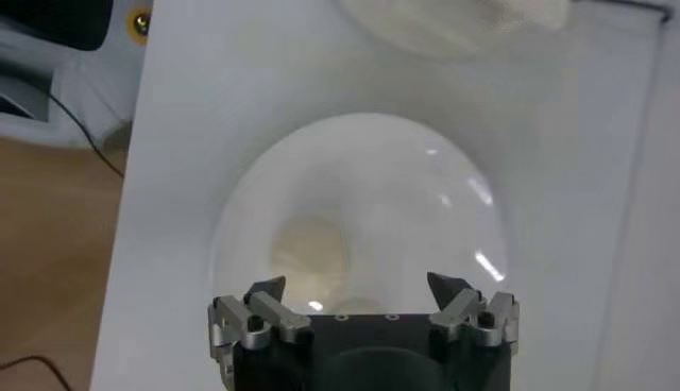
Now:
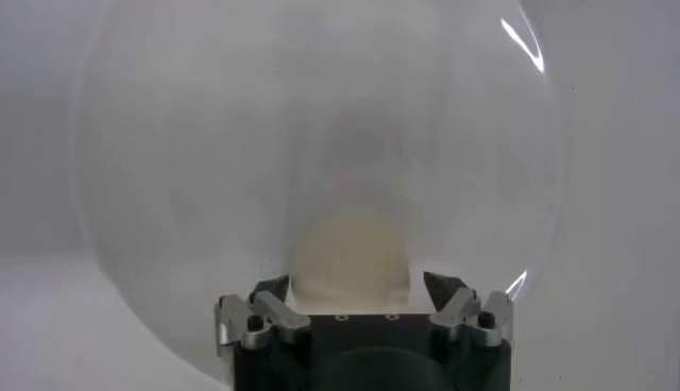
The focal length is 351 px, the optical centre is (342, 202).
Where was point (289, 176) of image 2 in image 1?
[326, 274]
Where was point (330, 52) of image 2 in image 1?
[364, 201]
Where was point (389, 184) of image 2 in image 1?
[387, 285]
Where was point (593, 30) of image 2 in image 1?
[544, 195]
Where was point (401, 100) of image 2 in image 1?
[403, 233]
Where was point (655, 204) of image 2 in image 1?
[578, 318]
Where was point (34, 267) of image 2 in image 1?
[173, 309]
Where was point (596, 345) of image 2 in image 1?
out of view
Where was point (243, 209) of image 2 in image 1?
[295, 291]
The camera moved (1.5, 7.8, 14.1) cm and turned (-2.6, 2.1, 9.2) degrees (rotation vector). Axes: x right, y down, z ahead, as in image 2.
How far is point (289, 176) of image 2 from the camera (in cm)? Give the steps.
Match in image 1: (326, 274)
Lens distortion: small
Without the rotation = (326, 274) rotated by (2.6, -2.1, -9.2) degrees = (324, 260)
Shift in y = 260 - 176 = 84 px
Pixels from centre = 260 - 202 = 58 px
Depth = (focal length * move down - pixels from centre * move ahead) / shift = (351 * 7.8 - 58 * 14.1) / 84 = (2737.8 - 817.8) / 84 = 1920 / 84 = 22.9 cm
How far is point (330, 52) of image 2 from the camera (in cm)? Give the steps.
Match in image 1: (364, 201)
Lens distortion: small
Without the rotation = (364, 201) rotated by (2.6, -2.1, -9.2) degrees = (349, 183)
Shift in y = 183 - 52 = 131 px
Pixels from centre = 183 - 202 = -19 px
Depth = (focal length * move down - pixels from centre * move ahead) / shift = (351 * 7.8 - (-19) * 14.1) / 131 = (2737.8 - (-267.9)) / 131 = 3005.7 / 131 = 22.9 cm
